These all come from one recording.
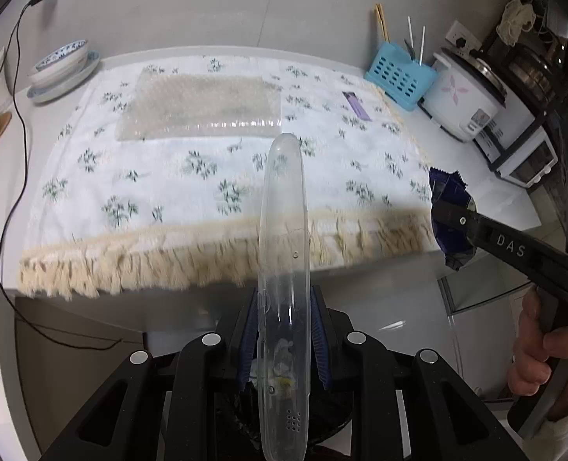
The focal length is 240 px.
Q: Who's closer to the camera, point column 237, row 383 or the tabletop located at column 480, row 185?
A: Point column 237, row 383.
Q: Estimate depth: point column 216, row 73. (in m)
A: 0.359 metres.
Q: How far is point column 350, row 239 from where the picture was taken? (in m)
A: 0.255 metres.
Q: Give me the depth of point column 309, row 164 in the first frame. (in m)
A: 0.295 metres.
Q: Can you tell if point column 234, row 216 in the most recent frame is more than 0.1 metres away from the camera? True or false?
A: True.
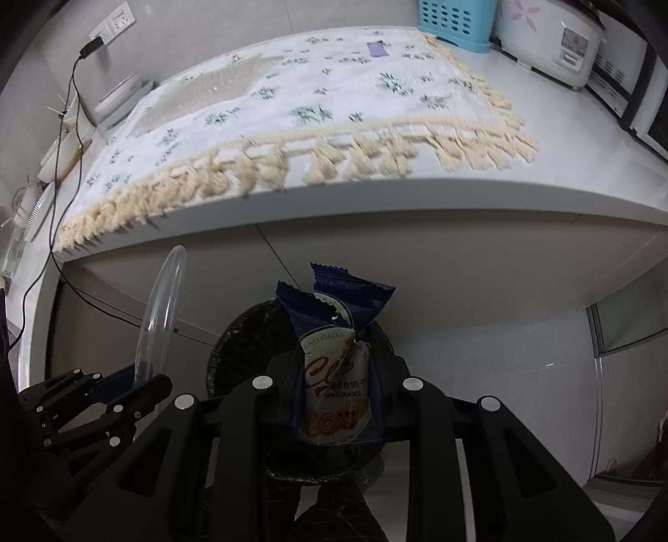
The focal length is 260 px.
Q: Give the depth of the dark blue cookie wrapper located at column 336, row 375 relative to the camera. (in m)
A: 0.089 metres.
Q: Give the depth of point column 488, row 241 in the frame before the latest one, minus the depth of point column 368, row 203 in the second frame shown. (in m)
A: -0.086 metres.
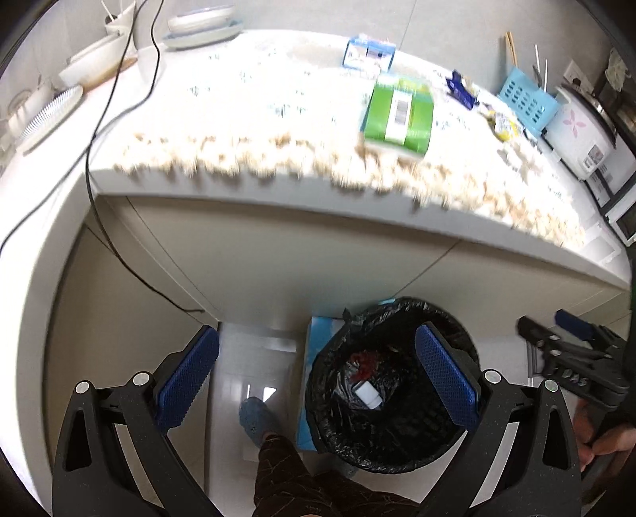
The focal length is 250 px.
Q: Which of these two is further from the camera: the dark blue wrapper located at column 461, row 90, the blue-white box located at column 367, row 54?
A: The dark blue wrapper.
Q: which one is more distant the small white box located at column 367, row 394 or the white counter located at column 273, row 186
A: The small white box.
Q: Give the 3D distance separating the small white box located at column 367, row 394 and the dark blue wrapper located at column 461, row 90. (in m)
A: 0.634 metres.
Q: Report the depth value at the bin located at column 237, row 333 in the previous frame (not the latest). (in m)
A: 0.363 metres.
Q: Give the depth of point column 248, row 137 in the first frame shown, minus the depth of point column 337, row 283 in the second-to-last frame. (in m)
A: 0.181 metres.
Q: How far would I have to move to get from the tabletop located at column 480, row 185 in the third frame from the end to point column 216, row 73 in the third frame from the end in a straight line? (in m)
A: 0.655 metres.
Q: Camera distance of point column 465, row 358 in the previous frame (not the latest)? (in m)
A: 0.859 metres.
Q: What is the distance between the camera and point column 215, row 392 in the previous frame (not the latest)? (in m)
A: 0.328 metres.
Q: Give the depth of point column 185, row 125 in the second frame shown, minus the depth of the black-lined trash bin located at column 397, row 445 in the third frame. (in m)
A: -0.073 metres.
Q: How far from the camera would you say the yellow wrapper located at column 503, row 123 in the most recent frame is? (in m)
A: 0.246 metres.
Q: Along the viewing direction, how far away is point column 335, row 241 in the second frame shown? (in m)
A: 0.283 metres.
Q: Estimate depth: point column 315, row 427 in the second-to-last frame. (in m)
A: 0.082 metres.
